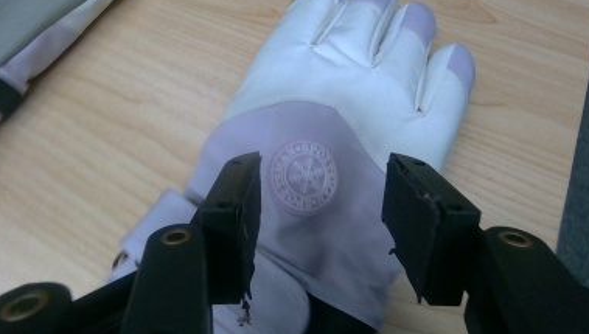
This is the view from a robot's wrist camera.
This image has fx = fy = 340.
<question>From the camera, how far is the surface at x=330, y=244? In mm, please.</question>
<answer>Roughly 110 mm</answer>
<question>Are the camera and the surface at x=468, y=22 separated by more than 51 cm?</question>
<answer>No</answer>
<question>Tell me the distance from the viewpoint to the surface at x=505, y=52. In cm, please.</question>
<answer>Roughly 21.0 cm</answer>
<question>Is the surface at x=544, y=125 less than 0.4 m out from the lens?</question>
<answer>Yes</answer>
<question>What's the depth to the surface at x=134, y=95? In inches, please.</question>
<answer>Roughly 7.4 in</answer>
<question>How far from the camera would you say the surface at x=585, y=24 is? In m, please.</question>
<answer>Roughly 0.222 m</answer>
